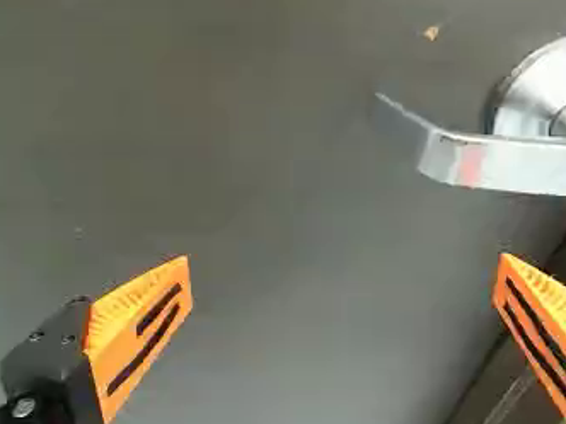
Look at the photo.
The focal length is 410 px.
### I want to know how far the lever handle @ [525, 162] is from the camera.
16.4 cm.

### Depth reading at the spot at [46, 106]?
21.4 cm.

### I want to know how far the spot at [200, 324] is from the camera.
32.2 cm.

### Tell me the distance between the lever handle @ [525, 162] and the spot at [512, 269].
4.7 cm.

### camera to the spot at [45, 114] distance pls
21.7 cm.

